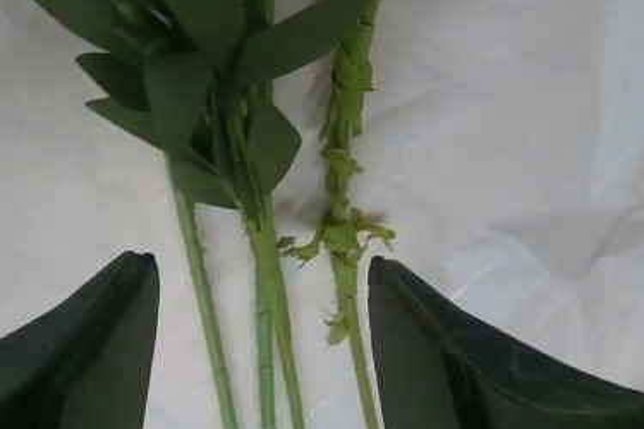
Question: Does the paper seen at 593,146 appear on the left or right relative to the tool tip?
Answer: The answer is right.

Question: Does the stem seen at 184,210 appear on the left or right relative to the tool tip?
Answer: The answer is left.

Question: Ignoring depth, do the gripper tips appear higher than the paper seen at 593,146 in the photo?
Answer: No.

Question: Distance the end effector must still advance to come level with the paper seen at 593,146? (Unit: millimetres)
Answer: 64 millimetres ahead.

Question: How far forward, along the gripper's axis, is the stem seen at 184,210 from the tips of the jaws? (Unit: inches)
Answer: 1.6 inches ahead.

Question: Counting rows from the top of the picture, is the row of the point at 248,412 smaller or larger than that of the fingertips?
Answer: The row number is larger for the point at 248,412.

